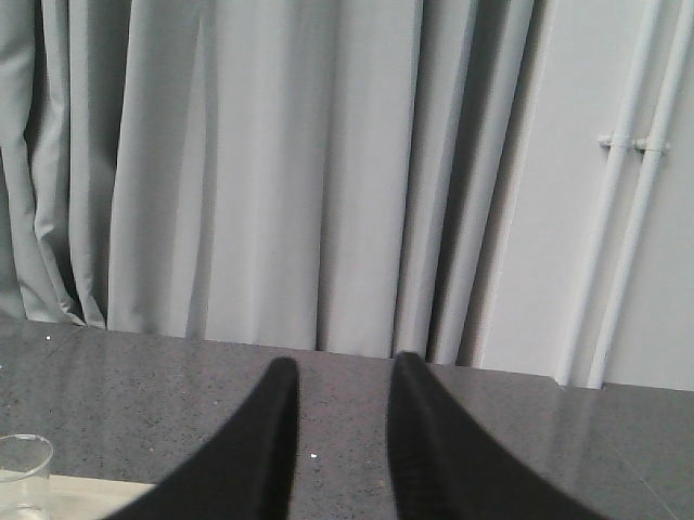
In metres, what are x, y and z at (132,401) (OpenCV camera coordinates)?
(-0.237, 0.166, 0.580)

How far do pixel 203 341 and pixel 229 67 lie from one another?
0.379m

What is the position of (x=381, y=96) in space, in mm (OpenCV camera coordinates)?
(40, -199, 696)

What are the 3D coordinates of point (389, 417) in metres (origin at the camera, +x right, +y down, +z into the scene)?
(0.007, 0.030, 0.094)

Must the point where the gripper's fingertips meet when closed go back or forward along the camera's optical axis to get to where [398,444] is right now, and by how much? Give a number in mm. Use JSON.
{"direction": "back", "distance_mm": 31}

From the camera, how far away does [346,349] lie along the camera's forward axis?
782 millimetres

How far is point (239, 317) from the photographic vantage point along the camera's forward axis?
774mm

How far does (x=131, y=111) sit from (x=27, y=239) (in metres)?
0.223

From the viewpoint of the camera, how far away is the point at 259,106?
69.8 centimetres

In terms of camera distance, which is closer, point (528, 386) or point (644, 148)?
point (644, 148)

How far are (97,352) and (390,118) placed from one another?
1.576 feet

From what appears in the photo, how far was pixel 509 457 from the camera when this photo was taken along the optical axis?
7.5 cm

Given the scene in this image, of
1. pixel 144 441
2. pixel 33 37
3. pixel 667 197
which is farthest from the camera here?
pixel 667 197

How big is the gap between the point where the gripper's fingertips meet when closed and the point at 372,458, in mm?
458

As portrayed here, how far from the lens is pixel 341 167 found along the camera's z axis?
2.415 feet

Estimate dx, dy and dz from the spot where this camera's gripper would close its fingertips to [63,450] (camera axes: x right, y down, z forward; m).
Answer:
(-0.262, 0.152, 0.370)

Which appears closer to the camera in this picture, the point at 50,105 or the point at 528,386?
the point at 50,105

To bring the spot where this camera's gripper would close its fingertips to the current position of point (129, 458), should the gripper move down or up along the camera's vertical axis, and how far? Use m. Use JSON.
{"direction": "down", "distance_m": 0.160}

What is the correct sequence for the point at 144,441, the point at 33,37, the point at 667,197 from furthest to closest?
the point at 667,197 → the point at 33,37 → the point at 144,441

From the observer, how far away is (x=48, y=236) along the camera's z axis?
690mm

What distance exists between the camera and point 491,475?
0.070 meters

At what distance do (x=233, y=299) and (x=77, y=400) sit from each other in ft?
0.826

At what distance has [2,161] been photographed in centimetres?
69.4

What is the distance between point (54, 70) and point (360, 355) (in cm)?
54.3

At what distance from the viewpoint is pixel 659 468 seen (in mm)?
591

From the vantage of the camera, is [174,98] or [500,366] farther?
[500,366]
